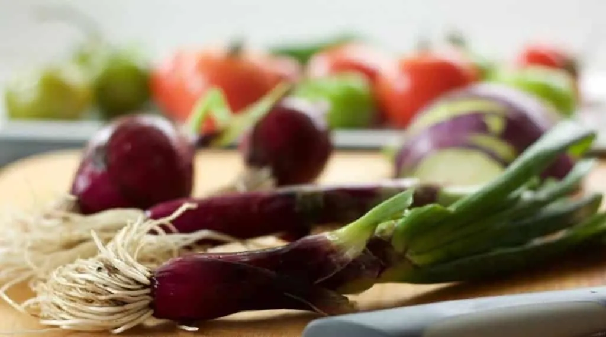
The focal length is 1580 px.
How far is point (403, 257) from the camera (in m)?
0.577
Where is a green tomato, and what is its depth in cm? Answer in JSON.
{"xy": [543, 85], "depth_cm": 88.1}
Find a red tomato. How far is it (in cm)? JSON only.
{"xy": [220, 75], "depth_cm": 92.9}
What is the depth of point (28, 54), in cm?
119.8
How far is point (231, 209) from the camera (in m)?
0.606
